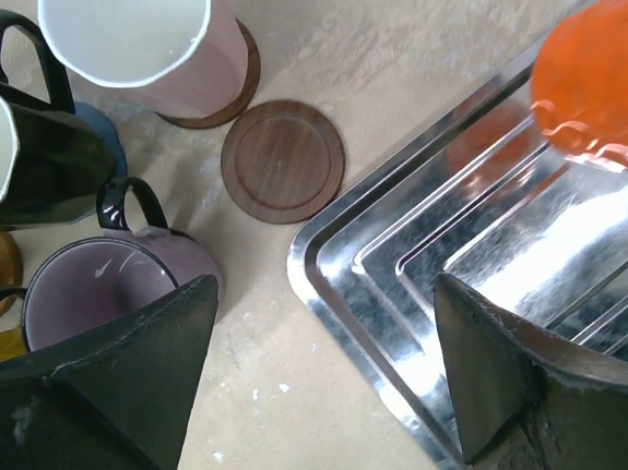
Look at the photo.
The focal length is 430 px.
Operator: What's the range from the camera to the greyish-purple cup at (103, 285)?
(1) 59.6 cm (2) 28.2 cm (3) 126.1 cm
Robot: (2)
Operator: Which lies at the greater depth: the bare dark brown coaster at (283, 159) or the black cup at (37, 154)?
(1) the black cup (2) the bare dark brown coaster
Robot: (2)
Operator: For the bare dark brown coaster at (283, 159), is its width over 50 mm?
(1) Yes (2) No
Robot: (1)
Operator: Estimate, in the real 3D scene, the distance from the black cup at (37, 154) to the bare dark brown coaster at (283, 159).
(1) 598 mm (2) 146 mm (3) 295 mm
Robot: (2)
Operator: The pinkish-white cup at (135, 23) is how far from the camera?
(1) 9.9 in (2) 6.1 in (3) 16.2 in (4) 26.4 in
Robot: (1)
